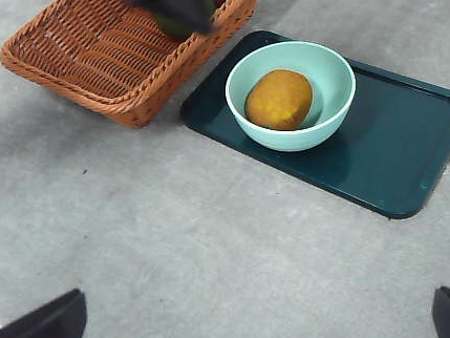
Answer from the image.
In the left-right direction, the dark rectangular plate seen at (398, 149) is displaced from the claw by 132 millimeters right.
Moving straight along its axis, the tool tip reaches the level of the dark rectangular plate seen at (398, 149) after 331 millimeters.
